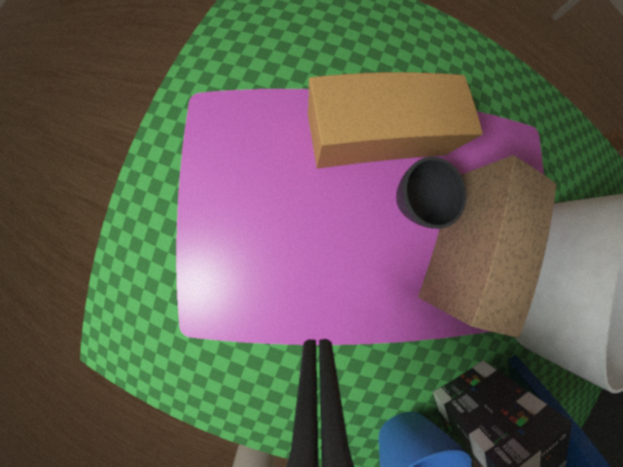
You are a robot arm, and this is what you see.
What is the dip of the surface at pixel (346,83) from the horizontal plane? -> 0 deg
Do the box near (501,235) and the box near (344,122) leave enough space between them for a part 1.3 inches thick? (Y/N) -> N
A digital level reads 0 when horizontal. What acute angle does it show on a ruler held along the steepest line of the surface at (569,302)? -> 89 deg
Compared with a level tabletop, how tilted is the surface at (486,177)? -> 90 deg
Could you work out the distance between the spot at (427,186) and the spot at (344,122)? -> 4.0 inches
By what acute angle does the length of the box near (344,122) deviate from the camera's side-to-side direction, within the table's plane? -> 9 deg
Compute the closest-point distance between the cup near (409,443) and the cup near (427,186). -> 6.7 inches
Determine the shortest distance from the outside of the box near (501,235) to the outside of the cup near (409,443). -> 4.0 inches
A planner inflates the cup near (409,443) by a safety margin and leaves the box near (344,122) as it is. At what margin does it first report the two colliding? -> 8.9 inches
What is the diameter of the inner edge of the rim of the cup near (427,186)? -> 1.8 inches
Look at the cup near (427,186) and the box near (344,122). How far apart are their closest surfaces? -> 0.4 inches
